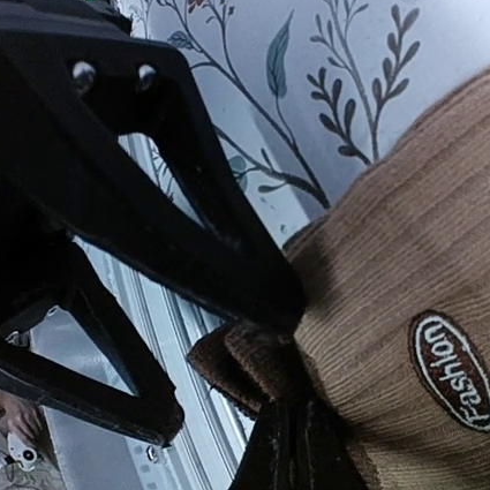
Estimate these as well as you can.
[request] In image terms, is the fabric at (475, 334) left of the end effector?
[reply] nope
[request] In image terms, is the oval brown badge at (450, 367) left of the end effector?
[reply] nope
